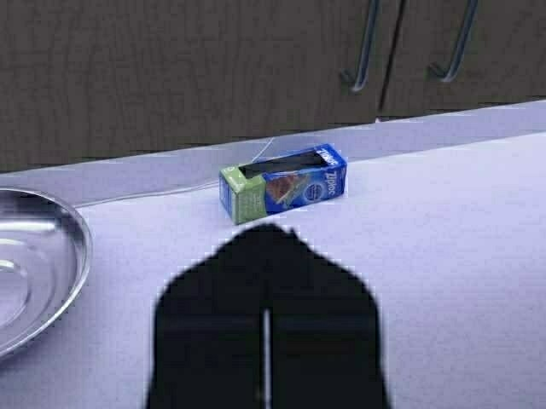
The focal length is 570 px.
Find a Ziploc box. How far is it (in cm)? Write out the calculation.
Pixel: (274, 187)
Edges: (277, 157), (290, 208)
Apparent size = sqrt((290 - 277)^2 + (208 - 157)^2) = 53 px
True size: about 7.3 cm
Distance = focal length * true size / apparent size = 570 * 7.3 / 53 = 78.5 cm
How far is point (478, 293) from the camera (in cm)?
71.7
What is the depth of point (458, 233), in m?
0.795
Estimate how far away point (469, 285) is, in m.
0.727
